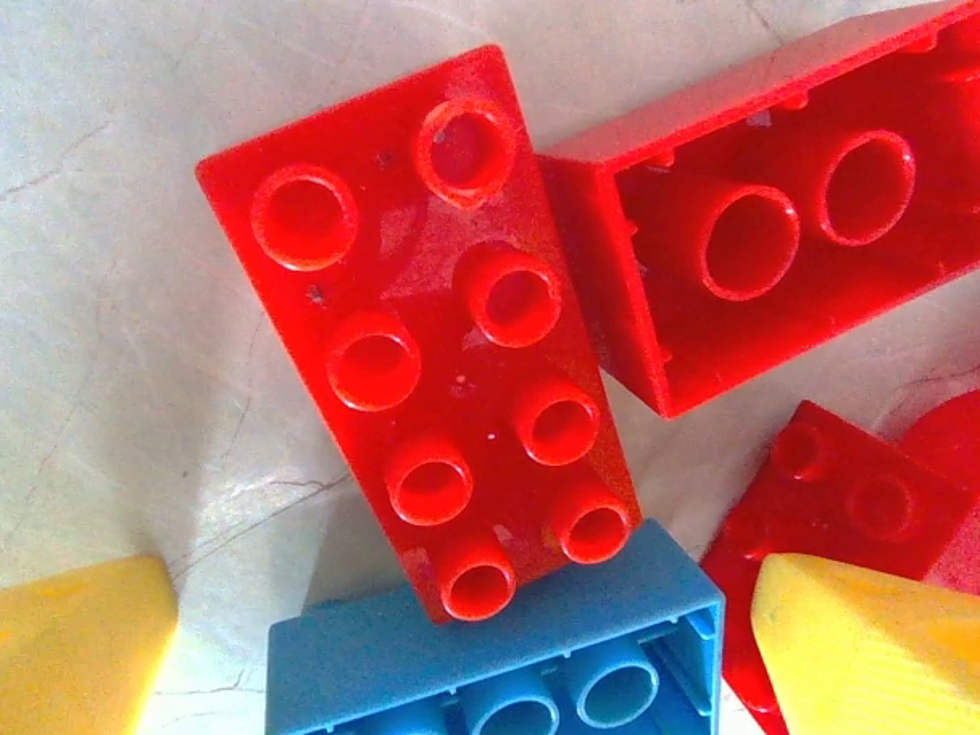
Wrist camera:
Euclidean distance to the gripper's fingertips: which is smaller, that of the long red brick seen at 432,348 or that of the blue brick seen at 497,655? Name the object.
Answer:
blue brick
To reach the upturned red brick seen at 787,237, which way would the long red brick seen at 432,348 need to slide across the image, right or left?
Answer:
right
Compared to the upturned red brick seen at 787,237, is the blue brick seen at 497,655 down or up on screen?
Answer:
down
